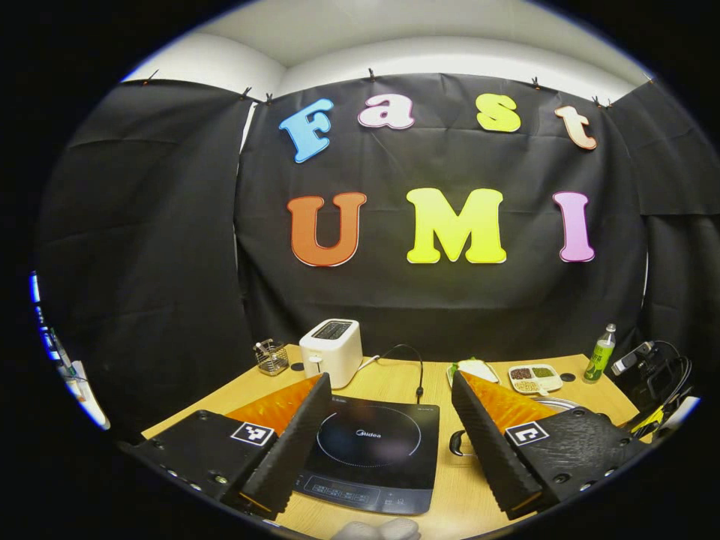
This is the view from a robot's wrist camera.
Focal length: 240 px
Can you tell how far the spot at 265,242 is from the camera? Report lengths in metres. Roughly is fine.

About 0.90 metres

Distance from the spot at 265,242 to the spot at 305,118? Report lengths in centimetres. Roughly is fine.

About 64 centimetres

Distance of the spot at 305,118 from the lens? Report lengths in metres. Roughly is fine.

About 0.84 metres

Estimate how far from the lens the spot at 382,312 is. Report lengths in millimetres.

About 818 millimetres

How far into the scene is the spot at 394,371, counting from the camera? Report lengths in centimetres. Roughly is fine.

About 66 centimetres

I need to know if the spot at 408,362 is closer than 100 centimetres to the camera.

Yep

